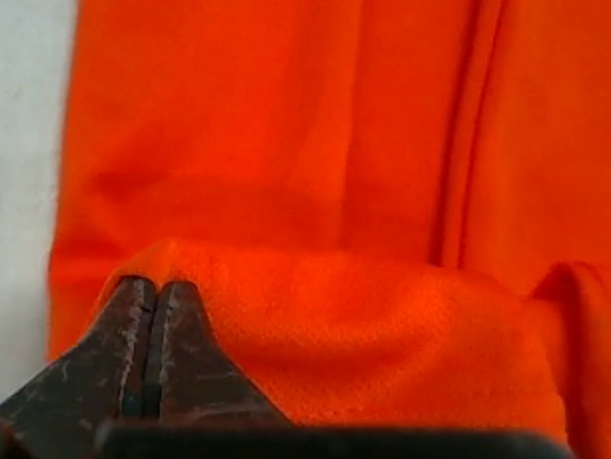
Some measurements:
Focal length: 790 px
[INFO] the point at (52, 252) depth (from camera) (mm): 225
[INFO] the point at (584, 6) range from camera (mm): 272
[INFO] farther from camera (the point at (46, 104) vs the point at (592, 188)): point at (592, 188)
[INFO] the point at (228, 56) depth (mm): 238
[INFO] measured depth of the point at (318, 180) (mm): 237
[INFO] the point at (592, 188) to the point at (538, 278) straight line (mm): 36
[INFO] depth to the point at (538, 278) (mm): 258
